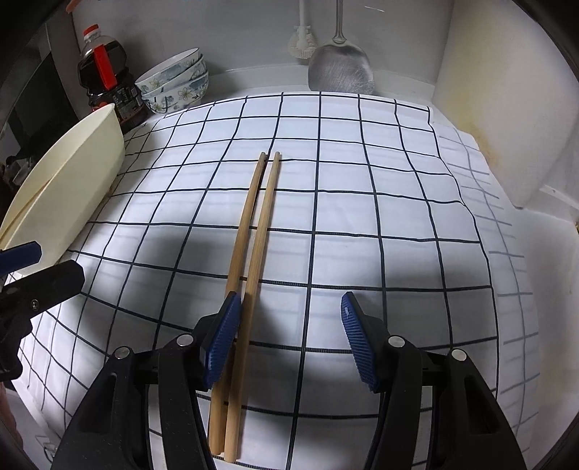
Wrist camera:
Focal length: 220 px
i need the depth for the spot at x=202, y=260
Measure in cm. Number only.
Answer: 14.8
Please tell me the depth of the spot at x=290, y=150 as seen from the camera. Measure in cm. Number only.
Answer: 20.4
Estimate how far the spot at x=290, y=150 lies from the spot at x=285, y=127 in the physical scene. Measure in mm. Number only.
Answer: 45
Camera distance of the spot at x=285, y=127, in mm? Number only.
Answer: 225
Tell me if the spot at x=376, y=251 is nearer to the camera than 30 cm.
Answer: yep
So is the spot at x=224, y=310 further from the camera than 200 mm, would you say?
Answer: nope
